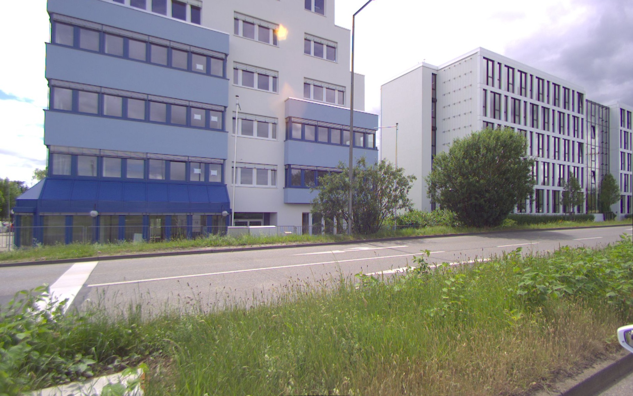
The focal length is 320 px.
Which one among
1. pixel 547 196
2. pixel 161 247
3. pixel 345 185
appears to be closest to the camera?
pixel 161 247

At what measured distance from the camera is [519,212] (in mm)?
38646

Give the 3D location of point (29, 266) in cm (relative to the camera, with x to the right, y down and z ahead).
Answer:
(-673, 148, 754)

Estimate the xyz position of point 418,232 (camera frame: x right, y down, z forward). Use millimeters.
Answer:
(4732, 1473, 15483)

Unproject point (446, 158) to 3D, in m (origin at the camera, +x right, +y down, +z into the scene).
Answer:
(8.39, -2.61, 21.30)

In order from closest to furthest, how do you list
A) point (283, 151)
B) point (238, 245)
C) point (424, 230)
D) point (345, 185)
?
point (238, 245) → point (345, 185) → point (424, 230) → point (283, 151)

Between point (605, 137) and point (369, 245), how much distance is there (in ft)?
215

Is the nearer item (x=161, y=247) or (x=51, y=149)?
(x=161, y=247)

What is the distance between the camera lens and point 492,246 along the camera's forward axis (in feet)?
38.5

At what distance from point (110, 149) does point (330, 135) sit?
1988cm

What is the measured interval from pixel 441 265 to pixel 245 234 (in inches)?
287

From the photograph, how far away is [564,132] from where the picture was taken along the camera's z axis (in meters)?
46.2

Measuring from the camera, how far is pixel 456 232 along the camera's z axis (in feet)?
54.4

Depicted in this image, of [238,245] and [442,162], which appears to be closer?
[238,245]

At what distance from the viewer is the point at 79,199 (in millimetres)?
18192

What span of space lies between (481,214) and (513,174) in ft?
9.92

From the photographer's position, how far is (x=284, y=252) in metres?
9.73

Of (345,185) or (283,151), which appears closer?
(345,185)

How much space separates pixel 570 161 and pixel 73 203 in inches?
2293

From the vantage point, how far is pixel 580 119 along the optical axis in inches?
1911

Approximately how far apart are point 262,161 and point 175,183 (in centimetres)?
681

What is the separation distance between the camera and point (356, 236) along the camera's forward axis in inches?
539

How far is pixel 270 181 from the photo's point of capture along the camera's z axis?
2621 centimetres
